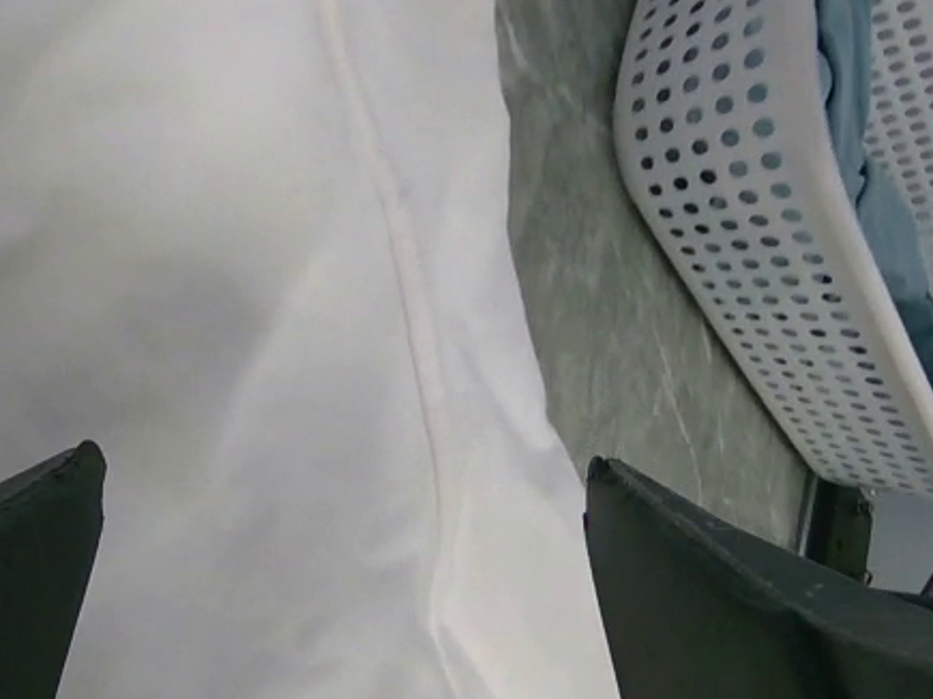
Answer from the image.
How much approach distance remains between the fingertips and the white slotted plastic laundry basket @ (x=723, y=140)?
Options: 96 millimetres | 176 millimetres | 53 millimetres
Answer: 176 millimetres
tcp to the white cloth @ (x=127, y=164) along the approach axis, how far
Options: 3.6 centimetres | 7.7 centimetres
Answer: 7.7 centimetres
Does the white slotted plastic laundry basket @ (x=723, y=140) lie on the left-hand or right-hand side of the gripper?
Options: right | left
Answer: right
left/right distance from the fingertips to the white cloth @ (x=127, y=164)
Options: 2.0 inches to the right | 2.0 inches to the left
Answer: 2.0 inches to the left
